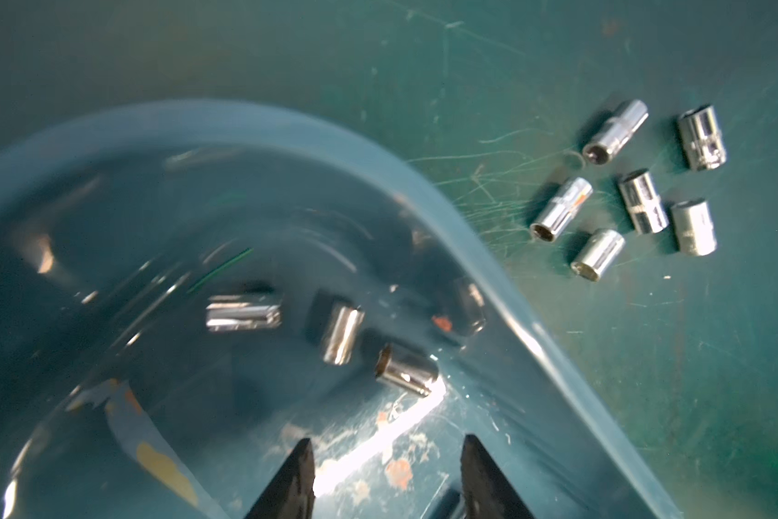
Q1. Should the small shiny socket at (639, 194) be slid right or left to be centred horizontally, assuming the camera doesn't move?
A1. left

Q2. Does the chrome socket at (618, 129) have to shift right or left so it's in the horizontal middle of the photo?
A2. left

